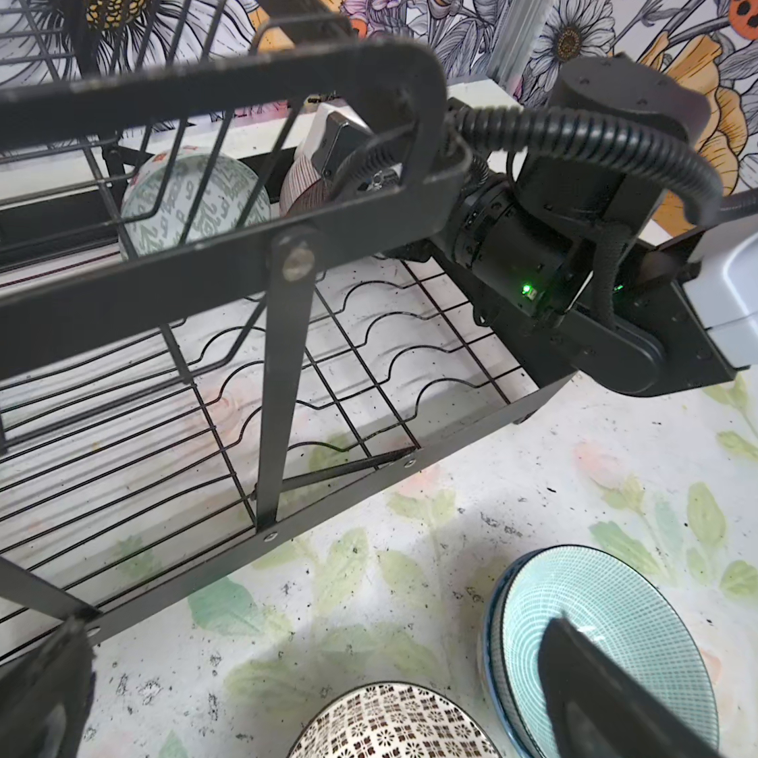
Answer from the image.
How far away along the pointing direction is the teal bowl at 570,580 from the gripper fingertips? Measure in centimeters. Answer in JSON. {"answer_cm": 13.2}
Am I to the right of the dish rack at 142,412, meaning I should slide left? Answer in JSON. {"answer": true}
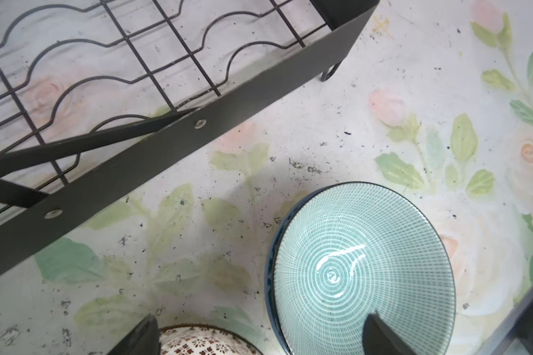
How far away along the pointing direction is the teal bowl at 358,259 from the gripper fingertips? Measure in centimeters. Answer in JSON. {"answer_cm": 8.3}
Am I to the right of the dish rack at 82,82, meaning I should slide left? Answer in JSON. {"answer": true}
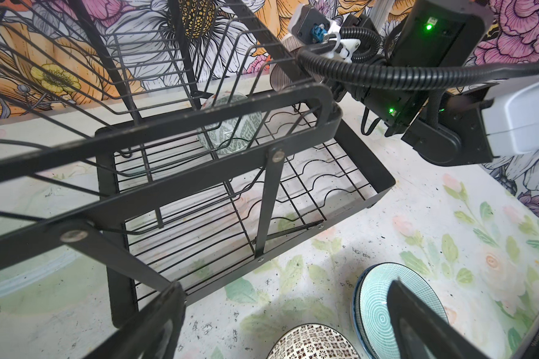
How far away along the pointing direction is the dish rack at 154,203 from the gripper fingertips? Measure in centimeters. Answer in JSON. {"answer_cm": 2.3}
Am I to the right of the grey-green patterned bowl at 370,316, meaning I should slide left? Answer in JSON. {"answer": false}
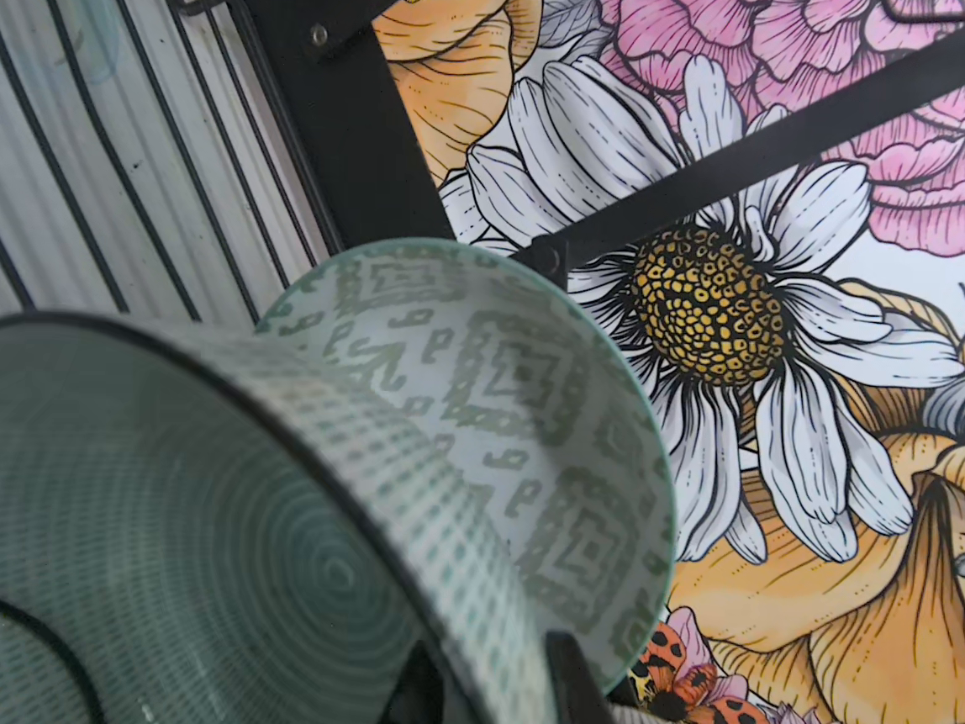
How far away along the pointing direction is the grey-green patterned bowl at 445,325 from the gripper fingertips? Measure in centimeters. Answer in JSON. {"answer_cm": 9.2}
Am I to the right of the grey-green patterned bowl at 445,325, meaning I should slide left? Answer in JSON. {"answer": true}
